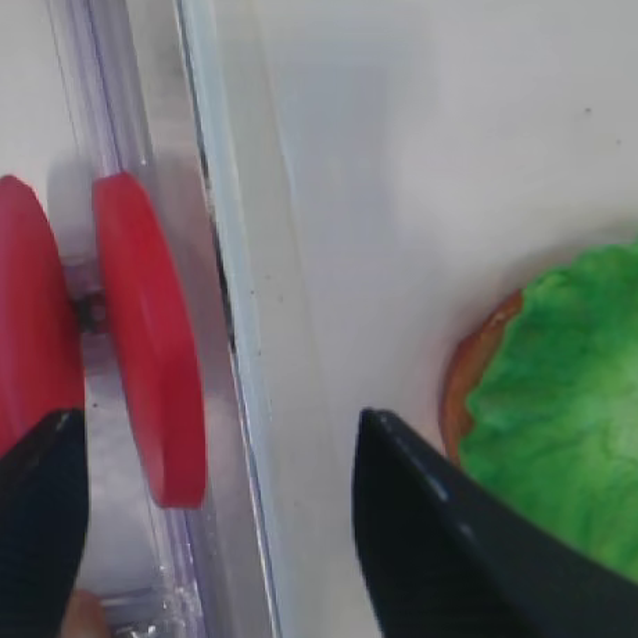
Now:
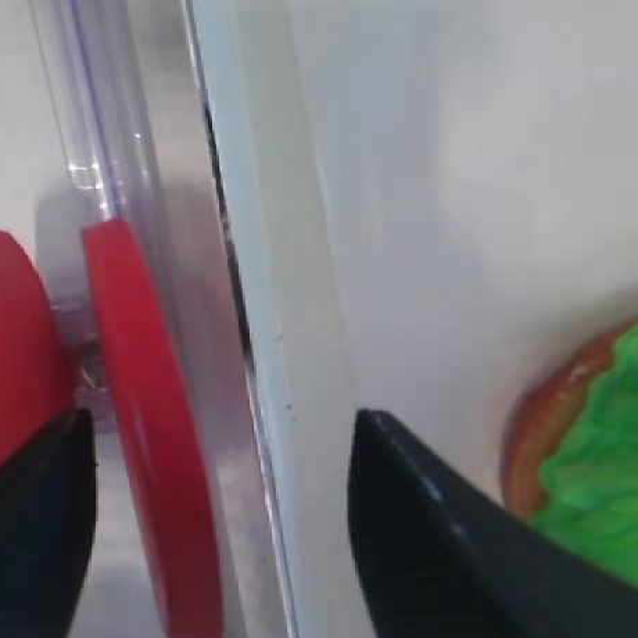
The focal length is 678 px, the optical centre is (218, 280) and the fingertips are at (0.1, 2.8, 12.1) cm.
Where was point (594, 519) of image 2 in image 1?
[512, 443]
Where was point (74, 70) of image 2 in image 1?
[83, 61]
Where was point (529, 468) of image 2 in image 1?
[458, 400]
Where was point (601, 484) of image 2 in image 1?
[516, 411]
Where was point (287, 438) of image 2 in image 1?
[259, 379]
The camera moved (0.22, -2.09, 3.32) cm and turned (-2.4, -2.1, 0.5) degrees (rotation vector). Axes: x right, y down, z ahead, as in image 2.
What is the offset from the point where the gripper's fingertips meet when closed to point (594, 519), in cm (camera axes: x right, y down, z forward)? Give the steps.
Match in image 1: (512, 443)
Lens distortion: small
Corrected for the turn = (512, 443) rotated by (2.4, 2.1, -0.5) degrees = (540, 413)
Shift in y = 413 - 519 = -106 px
Pixels from centre = 413 - 280 = 133 px
Depth = (focal length · move down - pixels from centre · move ahead) / shift = (678 · (-2.09) - 133 · 3.32) / (-106) = (-1417.02 - 441.56) / (-106) = -1858.58 / (-106) = 17.5 cm
Right of the camera = (x - centre x) · depth / focal length = (594 - 218) · 17.5 / 678 = 9.7 cm
Down from the camera = (y - centre y) · depth / focal length = (519 - 280) · 17.5 / 678 = 6.2 cm
From the fingertips = (right, down, depth) - fingertips = (9.7, 6.2, 17.5) - (0.1, 2.8, 12.1) = (9.6, 3.4, 5.4) cm
Would the fingertips close on that exact spot? no
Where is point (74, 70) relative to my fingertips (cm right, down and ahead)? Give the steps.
Match in image 1: (83, 61)
Lens distortion: small
Corrected for the turn = (83, 61) rotated by (2.4, 2.1, -0.5) degrees = (105, 32)
Shift in y = 32 - 70 = -38 px
Pixels from centre = 32 - 280 = -248 px
Depth = (focal length · move down - pixels from centre · move ahead) / shift = (678 · (-2.09) - (-248) · 3.32) / (-38) = (-1417.02 - (-823.36)) / (-38) = -593.66 / (-38) = 15.6 cm
Right of the camera = (x - centre x) · depth / focal length = (74 - 218) · 15.6 / 678 = -3.3 cm
Down from the camera = (y - centre y) · depth / focal length = (70 - 280) · 15.6 / 678 = -4.8 cm
From the fingertips = (right, down, depth) - fingertips = (-3.3, -4.8, 15.6) - (0.1, 2.8, 12.1) = (-3.4, -7.6, 3.5) cm
Would the fingertips close on that exact spot? no
